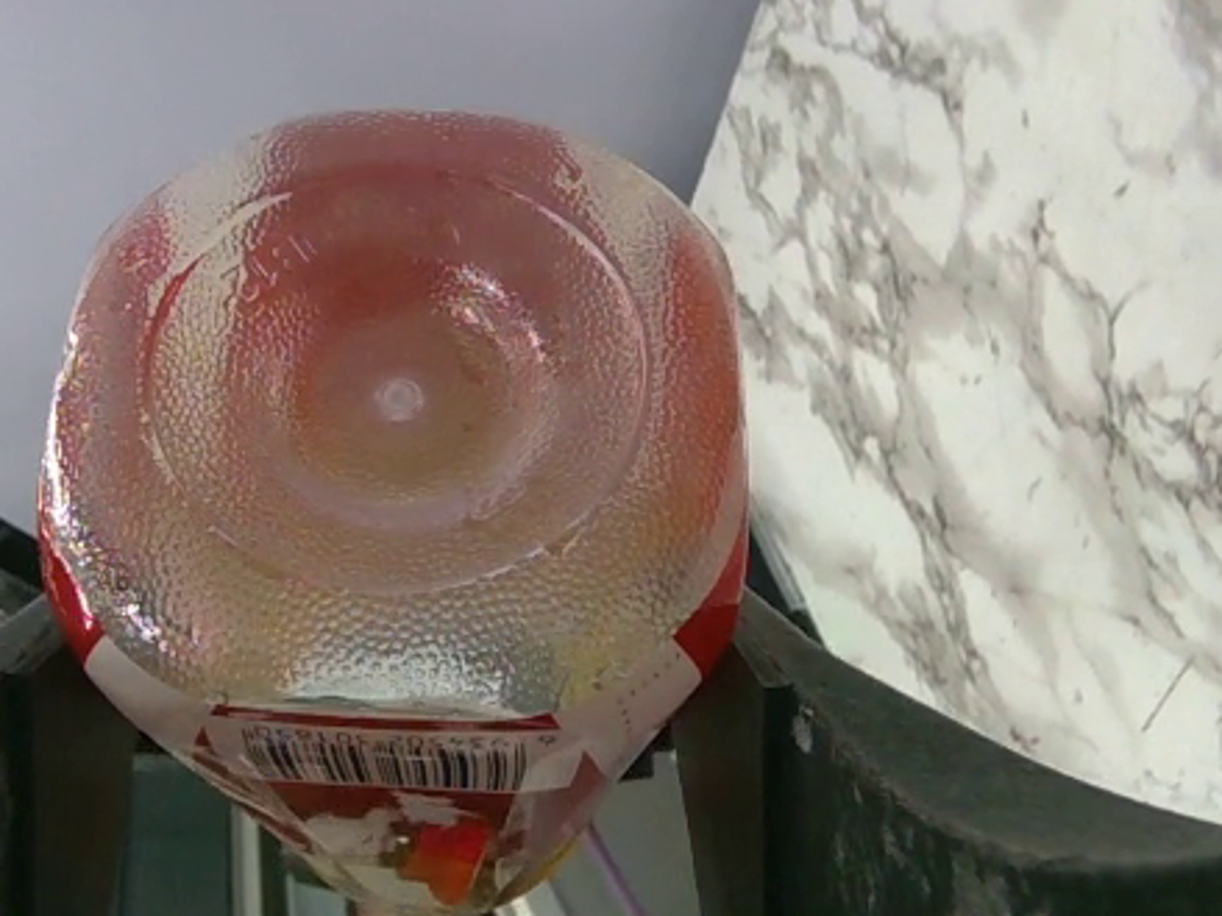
[INFO] gripper opening for the bottle at (x=396, y=458) (inches): 3
